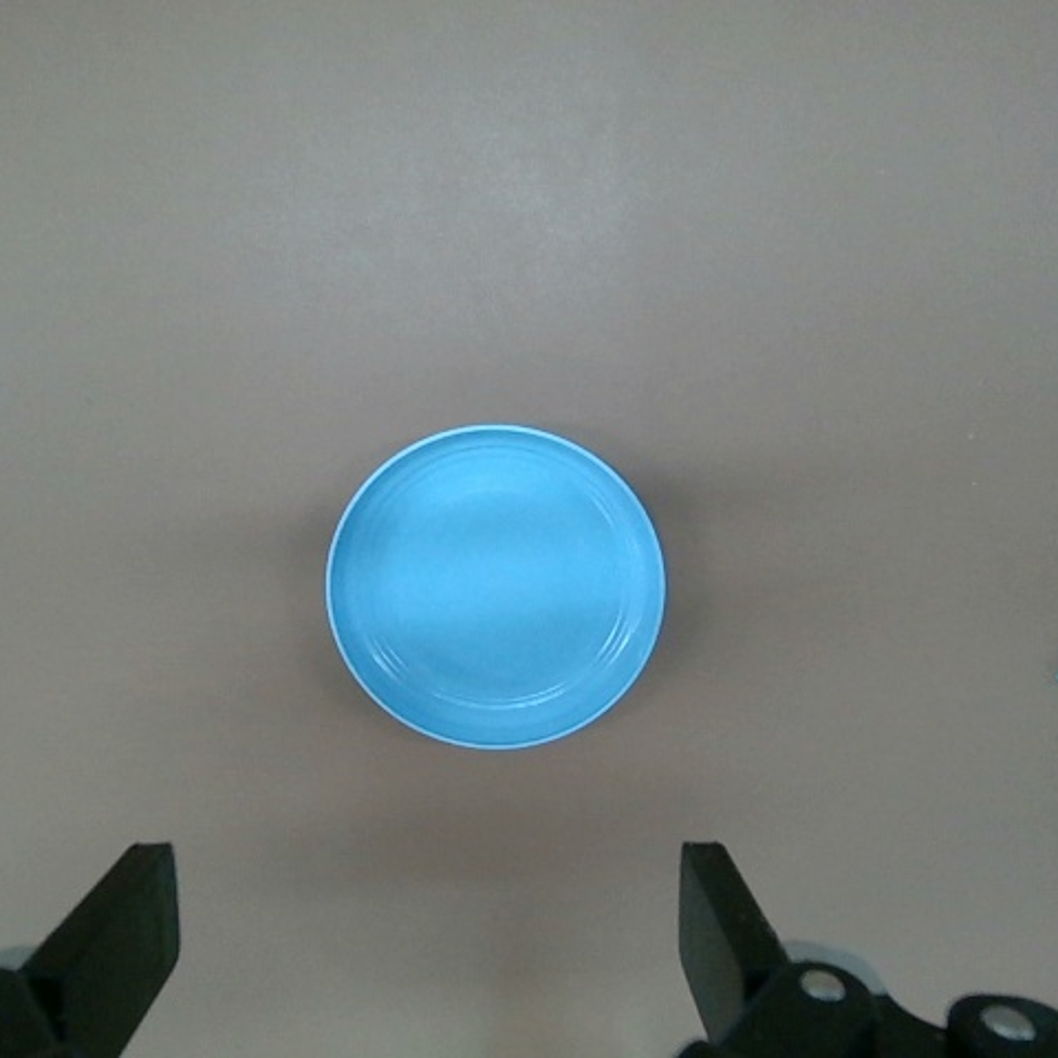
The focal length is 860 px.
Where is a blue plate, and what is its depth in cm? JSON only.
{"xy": [494, 567], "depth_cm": 51.5}
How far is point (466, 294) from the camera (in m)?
0.483
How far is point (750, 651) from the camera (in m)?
0.528
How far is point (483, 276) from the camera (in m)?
0.480
